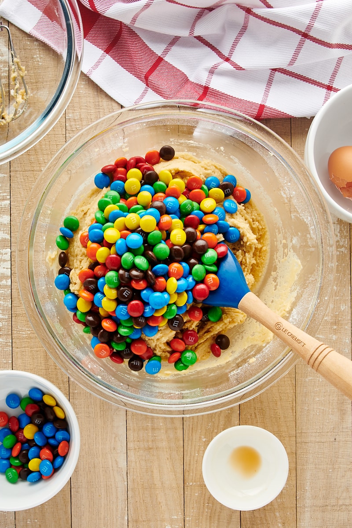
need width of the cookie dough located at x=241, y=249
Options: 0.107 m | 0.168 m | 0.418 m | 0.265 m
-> 0.168 m
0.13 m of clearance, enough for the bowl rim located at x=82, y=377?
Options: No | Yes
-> No
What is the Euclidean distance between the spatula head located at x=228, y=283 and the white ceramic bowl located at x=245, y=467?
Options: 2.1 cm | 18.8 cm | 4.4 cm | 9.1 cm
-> 18.8 cm
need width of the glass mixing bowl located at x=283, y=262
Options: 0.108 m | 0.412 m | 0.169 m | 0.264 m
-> 0.264 m
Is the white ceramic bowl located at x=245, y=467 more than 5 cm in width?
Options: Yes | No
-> Yes
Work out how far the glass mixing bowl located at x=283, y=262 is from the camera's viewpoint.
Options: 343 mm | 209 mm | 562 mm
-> 562 mm
